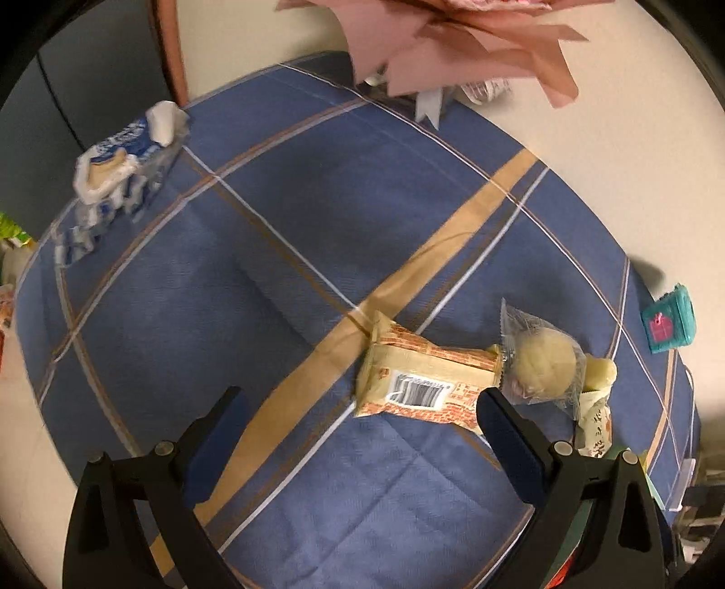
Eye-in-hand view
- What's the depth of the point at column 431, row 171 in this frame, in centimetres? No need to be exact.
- Around 26cm.
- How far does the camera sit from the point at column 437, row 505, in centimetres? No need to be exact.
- Around 16cm.
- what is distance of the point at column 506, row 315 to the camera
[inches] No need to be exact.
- Around 8in.
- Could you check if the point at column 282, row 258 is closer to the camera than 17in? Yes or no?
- Yes.
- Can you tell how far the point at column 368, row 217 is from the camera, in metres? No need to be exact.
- Around 0.23m.
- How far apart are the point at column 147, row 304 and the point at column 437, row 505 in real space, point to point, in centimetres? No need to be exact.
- Around 27cm.
